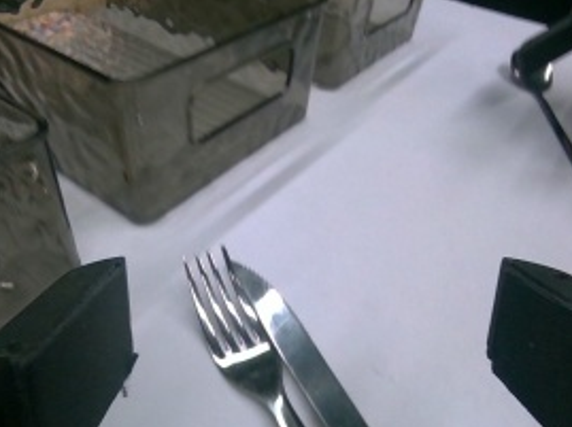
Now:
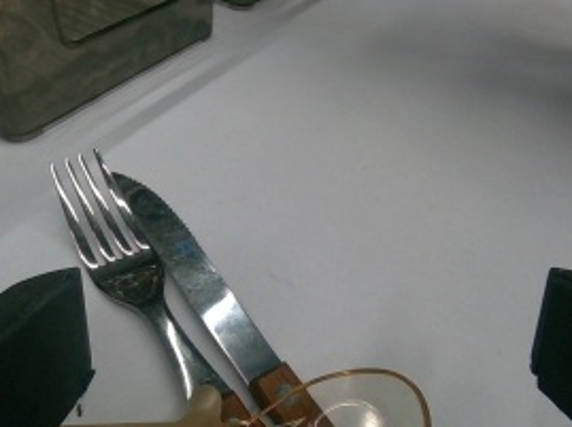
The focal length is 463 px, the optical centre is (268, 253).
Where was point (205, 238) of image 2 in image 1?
[313, 329]
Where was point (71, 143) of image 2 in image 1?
[189, 227]
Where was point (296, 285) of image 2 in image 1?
[399, 382]
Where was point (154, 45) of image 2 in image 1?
[259, 133]
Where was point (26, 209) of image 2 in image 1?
[156, 292]
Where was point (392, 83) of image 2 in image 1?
[476, 170]
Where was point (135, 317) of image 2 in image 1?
[259, 408]
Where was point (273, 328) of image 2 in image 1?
[380, 424]
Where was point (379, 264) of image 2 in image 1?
[475, 363]
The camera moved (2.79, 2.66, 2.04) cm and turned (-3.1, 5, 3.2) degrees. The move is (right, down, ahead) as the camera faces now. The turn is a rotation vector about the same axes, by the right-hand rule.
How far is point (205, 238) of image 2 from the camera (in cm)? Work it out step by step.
Same point in image 1: (313, 329)
Lens distortion: small
With the camera's turn undone = (313, 329) rotated by (3.1, -5, -3.2) degrees = (276, 302)
Disparity in x = 276 − 205 = 71 px
Pixels from centre = 276 − 268 = 8 px
Depth = (focal length × move right − pixels from centre × move ahead) ÷ disparity = (463 × 2.79 − 8 × 2.04) ÷ 71 = (1291.77 − 16.32) ÷ 71 = 1275.45 ÷ 71 = 18.0 cm
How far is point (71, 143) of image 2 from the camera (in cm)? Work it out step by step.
Same point in image 1: (189, 227)
Lens distortion: small
With the camera's turn undone = (189, 227) rotated by (3.1, -5, -3.2) degrees = (144, 207)
Disparity in x = 144 − 71 = 73 px
Pixels from centre = 144 − 268 = -124 px
Depth = (focal length × move right − pixels from centre × move ahead) ÷ disparity = (463 × 2.79 − (-124) × 2.04) ÷ 73 = (1291.77 − (-252.96)) ÷ 73 = 1544.73 ÷ 73 = 21.2 cm
